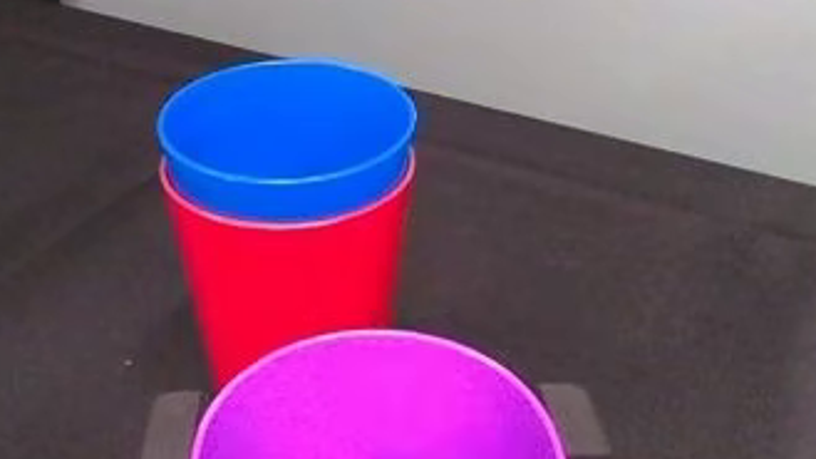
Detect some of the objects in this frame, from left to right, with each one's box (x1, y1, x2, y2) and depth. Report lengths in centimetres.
- blue plastic cup: [156, 60, 417, 223], 27.6 cm
- red plastic cup: [161, 156, 414, 387], 23.2 cm

